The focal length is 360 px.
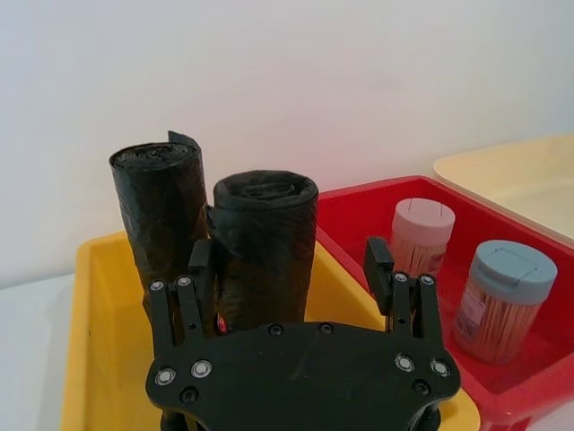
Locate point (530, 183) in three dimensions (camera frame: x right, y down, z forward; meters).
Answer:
(0.368, -0.055, 0.530)

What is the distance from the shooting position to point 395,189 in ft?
1.30

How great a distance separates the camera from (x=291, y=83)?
1.248 ft

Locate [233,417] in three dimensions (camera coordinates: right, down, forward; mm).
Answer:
(-13, 49, 87)

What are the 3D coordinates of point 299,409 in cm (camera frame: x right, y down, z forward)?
(0.3, 4.8, 8.9)

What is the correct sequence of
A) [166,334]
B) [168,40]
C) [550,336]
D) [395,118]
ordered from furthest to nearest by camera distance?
1. [395,118]
2. [168,40]
3. [550,336]
4. [166,334]

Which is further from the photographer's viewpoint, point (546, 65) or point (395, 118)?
point (546, 65)

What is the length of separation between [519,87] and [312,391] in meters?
0.61

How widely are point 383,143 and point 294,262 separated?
35.4cm

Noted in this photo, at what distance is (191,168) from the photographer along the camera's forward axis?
19.2 cm

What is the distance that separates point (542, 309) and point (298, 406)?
0.964 feet

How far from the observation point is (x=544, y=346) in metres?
0.28

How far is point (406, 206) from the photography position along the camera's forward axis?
1.039 feet

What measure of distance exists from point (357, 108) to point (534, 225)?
0.747 ft

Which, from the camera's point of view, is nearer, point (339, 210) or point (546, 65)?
point (339, 210)

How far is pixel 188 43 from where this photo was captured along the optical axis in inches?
12.75

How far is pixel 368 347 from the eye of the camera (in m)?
0.10

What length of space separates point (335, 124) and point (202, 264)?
320 millimetres

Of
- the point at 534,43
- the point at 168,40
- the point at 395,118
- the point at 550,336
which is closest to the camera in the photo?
the point at 550,336

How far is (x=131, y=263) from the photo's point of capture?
30.6cm

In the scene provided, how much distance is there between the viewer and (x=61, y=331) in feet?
0.98

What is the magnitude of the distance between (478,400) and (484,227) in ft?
0.68

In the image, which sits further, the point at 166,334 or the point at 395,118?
the point at 395,118
